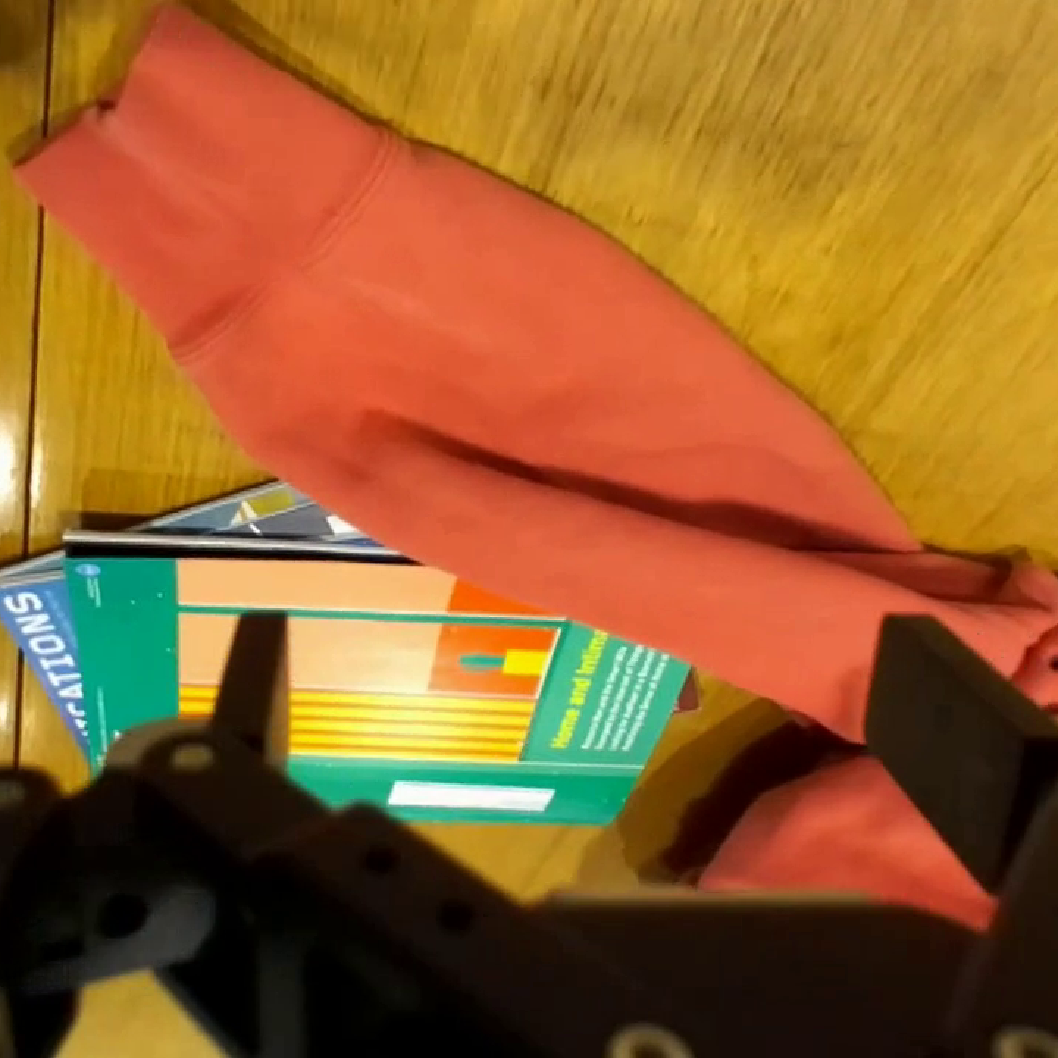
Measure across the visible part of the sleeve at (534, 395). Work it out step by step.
Real span ≈ 13.4 cm
Opposite edges: (434, 563), (623, 249)
Apparent span = √((623 - 434)² + (563 - 249)²) = 366 px
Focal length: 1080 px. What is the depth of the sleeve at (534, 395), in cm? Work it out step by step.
Depth = focal length × real span / apparent span = 1080 × 13.4 / 366 = 39.5 cm
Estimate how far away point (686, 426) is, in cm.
40.8
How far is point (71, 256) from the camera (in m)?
0.354
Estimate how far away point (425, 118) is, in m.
0.330
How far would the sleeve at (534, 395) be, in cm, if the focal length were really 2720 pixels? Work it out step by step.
Depth = focal length × real span / apparent span = 2720 × 13.4 / 366 = 99.6 cm
